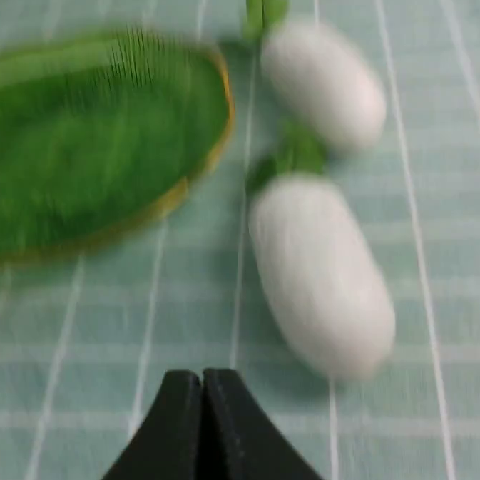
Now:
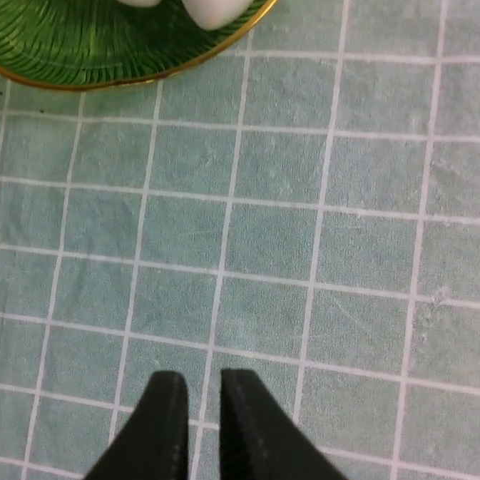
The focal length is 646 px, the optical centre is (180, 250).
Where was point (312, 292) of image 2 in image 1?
hidden
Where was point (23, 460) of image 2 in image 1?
out of view
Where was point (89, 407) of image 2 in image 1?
out of view
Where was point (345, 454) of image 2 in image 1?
out of view
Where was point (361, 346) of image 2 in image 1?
out of view
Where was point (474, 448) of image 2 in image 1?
out of view
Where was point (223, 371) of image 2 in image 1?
on the gripper
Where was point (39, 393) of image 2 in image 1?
out of view
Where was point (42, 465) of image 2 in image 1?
out of view
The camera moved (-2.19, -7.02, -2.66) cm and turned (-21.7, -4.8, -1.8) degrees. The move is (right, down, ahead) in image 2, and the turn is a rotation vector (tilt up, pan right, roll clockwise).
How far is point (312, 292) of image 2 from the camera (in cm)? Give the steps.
Same point in image 1: hidden, so can't triangulate
Estimated depth ≈ 33.0 cm
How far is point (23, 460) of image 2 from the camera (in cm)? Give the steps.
Same point in image 1: out of view, so can't triangulate
Estimated depth ≈ 36.3 cm
